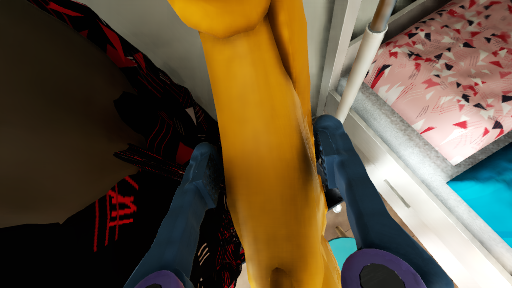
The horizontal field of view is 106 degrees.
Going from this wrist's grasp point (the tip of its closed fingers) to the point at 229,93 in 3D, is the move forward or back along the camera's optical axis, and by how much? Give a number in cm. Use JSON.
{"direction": "back", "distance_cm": 2.9}

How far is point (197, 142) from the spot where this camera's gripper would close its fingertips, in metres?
0.299

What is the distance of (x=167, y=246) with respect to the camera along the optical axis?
0.076 metres

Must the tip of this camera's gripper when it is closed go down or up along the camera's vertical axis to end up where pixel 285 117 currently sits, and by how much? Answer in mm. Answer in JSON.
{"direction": "up", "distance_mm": 18}

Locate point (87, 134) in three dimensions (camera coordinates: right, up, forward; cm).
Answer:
(-15.3, 0.9, 17.7)

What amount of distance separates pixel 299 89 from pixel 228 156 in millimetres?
71

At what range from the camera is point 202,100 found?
0.717 metres

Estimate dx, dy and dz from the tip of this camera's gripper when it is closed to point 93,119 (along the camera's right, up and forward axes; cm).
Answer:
(-16.2, 2.7, 5.2)

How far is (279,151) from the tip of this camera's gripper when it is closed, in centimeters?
3.3

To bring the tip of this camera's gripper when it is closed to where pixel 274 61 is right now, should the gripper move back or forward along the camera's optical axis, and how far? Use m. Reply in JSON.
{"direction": "back", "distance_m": 0.026}

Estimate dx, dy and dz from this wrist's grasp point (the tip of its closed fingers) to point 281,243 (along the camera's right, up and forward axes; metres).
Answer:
(0.007, -0.048, -0.035)

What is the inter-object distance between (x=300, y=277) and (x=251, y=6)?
0.440 ft

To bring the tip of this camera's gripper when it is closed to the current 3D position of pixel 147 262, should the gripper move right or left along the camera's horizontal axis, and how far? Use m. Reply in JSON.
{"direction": "left", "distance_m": 0.046}

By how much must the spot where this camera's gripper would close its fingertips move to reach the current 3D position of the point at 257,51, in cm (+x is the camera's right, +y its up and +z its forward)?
(-0.6, 5.2, -3.1)

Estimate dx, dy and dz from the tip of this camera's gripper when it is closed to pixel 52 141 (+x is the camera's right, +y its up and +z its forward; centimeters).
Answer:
(-16.3, 0.5, 1.5)

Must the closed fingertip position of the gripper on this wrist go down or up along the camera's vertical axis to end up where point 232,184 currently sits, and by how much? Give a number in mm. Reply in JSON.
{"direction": "down", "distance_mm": 19}

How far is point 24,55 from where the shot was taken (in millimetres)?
145

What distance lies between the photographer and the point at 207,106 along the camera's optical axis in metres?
0.757

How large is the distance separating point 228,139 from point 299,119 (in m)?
0.049

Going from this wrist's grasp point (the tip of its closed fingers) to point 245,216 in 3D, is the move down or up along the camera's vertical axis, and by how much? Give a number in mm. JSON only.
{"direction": "down", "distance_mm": 36}
